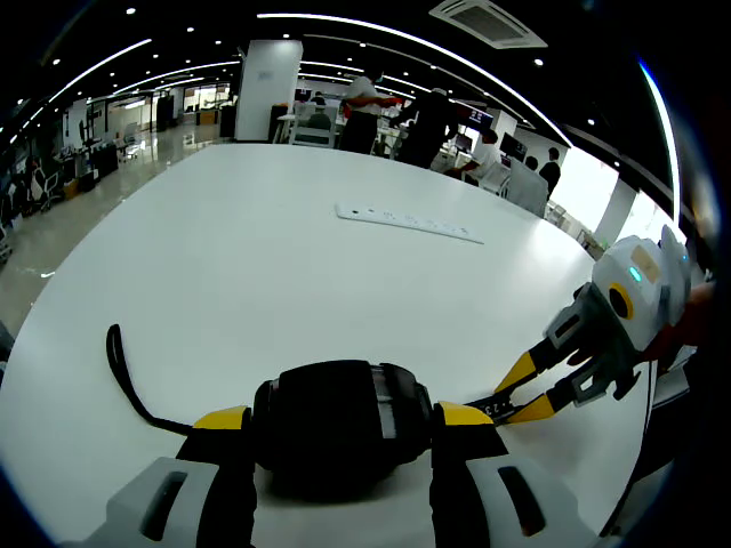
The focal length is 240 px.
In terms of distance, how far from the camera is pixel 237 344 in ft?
0.561

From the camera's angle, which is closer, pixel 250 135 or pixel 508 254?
pixel 508 254

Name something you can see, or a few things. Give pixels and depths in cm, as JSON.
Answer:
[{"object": "tape measure", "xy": [332, 438], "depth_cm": 6.9}]

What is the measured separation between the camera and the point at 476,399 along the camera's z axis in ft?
0.579

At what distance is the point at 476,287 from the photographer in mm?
304

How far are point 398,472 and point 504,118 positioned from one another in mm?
7175

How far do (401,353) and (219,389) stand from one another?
14.7 cm

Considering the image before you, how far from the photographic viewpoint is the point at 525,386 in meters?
0.195

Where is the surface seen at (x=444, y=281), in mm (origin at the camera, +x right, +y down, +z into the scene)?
(117, -10, 295)

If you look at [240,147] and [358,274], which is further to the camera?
[240,147]

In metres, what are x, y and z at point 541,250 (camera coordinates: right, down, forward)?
(0.555, -0.115, 0.549)

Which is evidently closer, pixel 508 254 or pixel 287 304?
pixel 287 304

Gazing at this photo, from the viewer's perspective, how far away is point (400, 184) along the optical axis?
578 millimetres

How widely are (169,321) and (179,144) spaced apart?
524.0 cm

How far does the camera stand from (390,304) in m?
0.241

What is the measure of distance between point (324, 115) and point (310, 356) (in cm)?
296.8

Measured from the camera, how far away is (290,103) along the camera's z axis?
143.99 inches

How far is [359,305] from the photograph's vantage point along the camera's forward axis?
0.231m
